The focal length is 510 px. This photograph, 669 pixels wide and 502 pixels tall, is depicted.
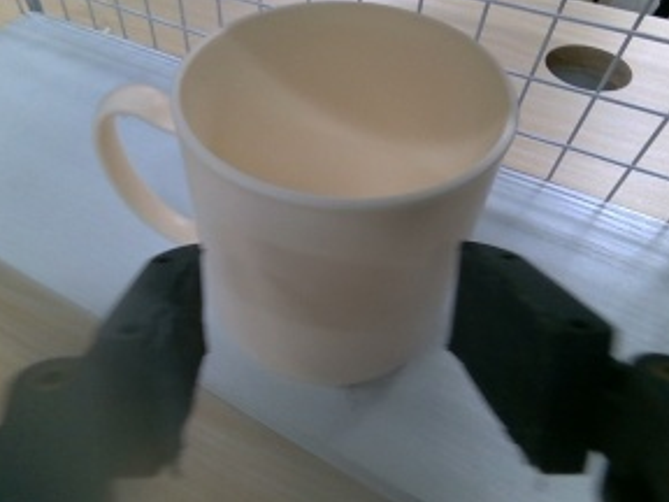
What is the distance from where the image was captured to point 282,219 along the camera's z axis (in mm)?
85

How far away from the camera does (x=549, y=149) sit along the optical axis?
274 millimetres

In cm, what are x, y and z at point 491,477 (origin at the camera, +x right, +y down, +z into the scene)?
(4.7, 6.8, 15.7)

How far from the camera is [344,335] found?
126 mm

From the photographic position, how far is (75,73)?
10.85 inches

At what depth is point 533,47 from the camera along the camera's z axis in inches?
13.39

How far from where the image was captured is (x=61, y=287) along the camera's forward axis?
7.40 inches

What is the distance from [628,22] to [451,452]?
34.6 centimetres

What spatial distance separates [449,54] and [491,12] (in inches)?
10.72

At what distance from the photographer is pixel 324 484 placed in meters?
0.167

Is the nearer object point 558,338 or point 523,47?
point 558,338

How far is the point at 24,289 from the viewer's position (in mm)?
204

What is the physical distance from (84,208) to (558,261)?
0.658ft

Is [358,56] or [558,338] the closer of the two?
[558,338]

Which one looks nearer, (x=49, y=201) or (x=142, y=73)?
(x=49, y=201)

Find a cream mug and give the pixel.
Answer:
(340,205)

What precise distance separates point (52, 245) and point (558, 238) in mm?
210

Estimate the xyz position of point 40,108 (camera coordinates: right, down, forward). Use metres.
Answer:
(-0.157, -0.077, 0.255)
